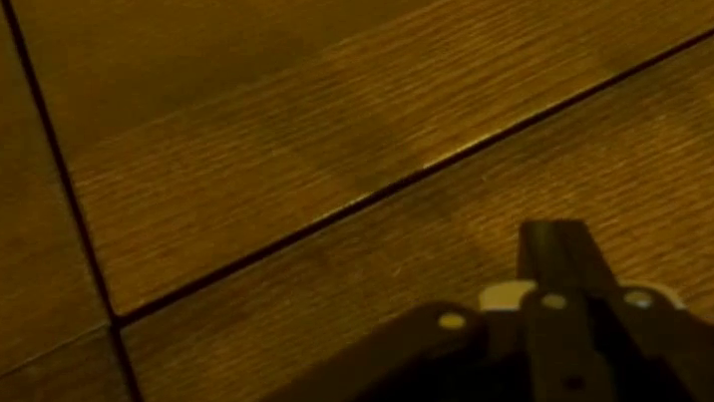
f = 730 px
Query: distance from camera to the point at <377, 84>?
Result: approx. 0.25 meters
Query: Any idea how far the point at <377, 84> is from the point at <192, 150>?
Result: approx. 0.07 meters
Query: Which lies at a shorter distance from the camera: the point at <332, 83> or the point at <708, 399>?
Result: the point at <708, 399>
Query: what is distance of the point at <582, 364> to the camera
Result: approx. 0.10 meters
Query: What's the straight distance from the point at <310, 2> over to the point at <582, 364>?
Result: approx. 0.21 meters
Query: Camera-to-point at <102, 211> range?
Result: approx. 0.24 meters
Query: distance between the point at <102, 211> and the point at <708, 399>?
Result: approx. 0.19 meters
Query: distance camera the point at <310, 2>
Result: approx. 0.28 meters
